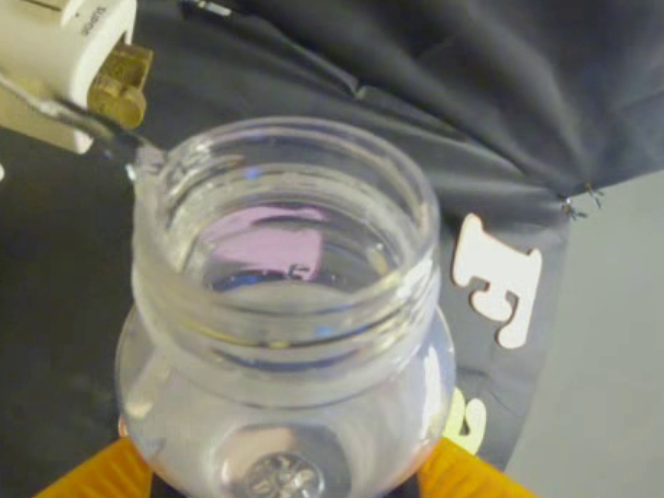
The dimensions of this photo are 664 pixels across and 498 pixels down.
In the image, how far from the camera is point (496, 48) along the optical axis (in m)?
0.702

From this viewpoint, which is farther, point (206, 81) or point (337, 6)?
point (206, 81)

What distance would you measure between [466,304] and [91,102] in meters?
0.919

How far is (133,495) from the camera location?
90 mm

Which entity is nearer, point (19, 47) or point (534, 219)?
point (19, 47)

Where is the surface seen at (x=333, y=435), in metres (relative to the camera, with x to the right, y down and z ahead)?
(0.001, 0.044, 0.090)

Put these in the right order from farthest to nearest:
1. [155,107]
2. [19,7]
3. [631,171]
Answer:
[631,171] → [155,107] → [19,7]

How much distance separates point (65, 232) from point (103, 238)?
2.61 inches

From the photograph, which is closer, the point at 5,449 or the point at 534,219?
the point at 5,449

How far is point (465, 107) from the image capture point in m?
0.940

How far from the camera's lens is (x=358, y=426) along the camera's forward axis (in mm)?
91

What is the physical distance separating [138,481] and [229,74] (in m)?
0.943

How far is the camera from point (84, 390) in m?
0.658

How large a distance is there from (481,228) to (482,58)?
521mm

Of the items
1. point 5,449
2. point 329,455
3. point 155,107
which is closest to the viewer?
point 329,455

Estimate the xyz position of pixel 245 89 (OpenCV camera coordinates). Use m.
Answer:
(-0.173, -0.375, 0.908)

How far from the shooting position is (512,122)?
93.0 centimetres

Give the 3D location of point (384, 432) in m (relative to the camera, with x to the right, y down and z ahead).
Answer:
(0.011, 0.044, 0.092)

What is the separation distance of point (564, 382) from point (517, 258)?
1.559 ft

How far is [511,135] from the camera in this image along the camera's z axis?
3.248 feet

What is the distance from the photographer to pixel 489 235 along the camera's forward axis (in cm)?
115.6

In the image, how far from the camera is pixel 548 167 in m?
1.064

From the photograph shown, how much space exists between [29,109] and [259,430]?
1.475 feet
